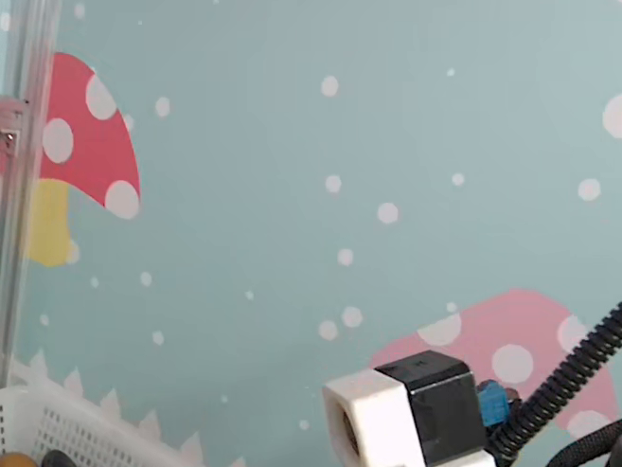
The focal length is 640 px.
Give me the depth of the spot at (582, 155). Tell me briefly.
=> It's about 55.0 centimeters away.
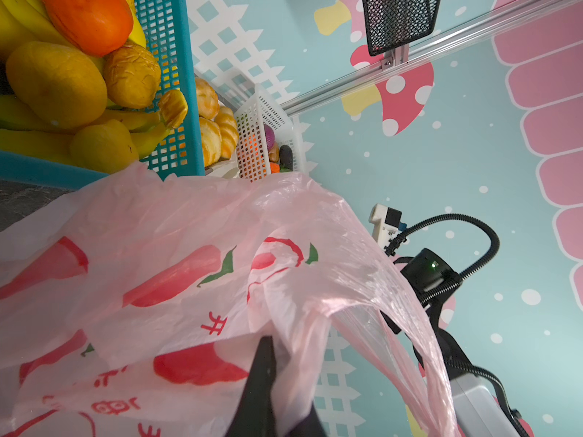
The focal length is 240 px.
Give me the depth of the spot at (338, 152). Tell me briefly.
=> It's about 72.6 centimeters away.
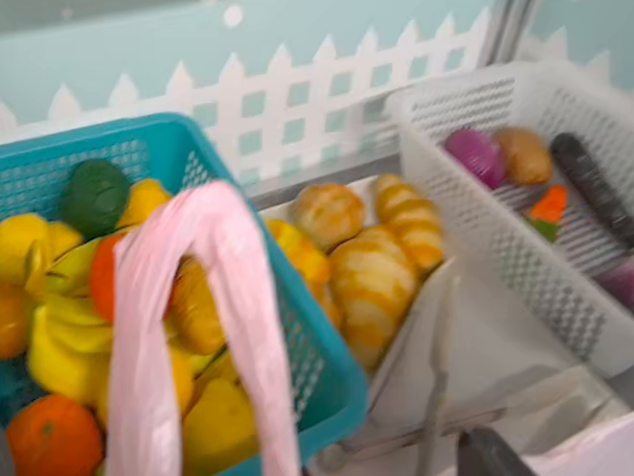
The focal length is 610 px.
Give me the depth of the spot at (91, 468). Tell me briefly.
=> It's about 43.0 centimeters away.
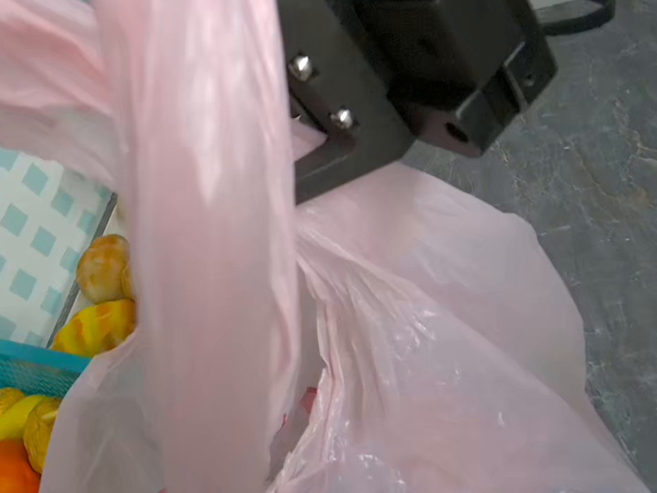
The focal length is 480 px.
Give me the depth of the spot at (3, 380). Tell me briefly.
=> It's about 46.6 centimeters away.
